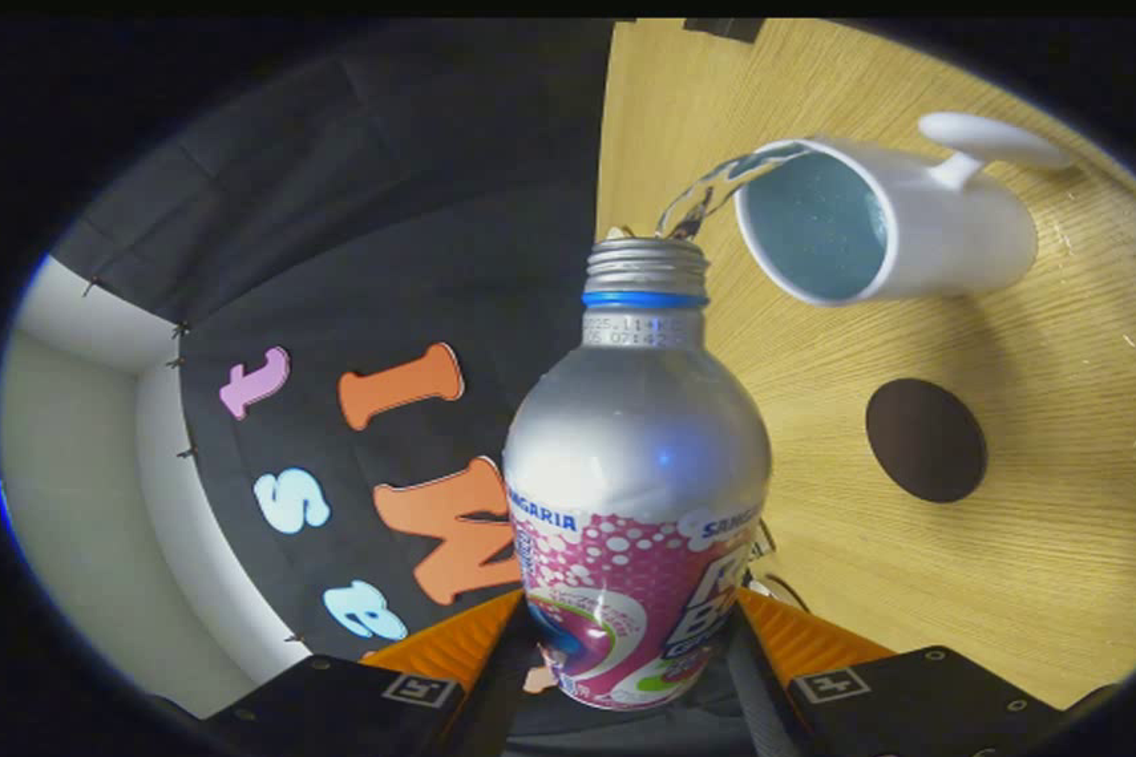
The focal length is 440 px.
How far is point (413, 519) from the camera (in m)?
0.692
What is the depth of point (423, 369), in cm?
65.5
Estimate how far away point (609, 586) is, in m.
0.094
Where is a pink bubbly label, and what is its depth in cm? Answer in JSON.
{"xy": [629, 579], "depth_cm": 9.2}
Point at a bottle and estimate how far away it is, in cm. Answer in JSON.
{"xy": [634, 456], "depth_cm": 8.3}
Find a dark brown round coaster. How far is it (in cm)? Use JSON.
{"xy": [924, 429], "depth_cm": 17.1}
